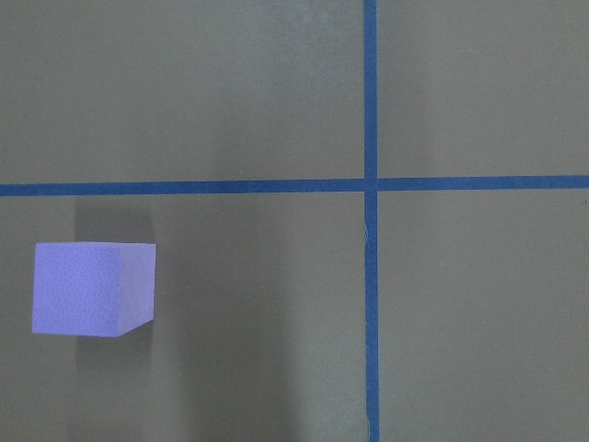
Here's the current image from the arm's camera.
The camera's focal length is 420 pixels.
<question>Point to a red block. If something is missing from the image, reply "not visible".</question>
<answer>not visible</answer>
<question>how about the surface at (128, 187), is it farther than 80 cm from the camera
Yes or no?</question>
<answer>No</answer>
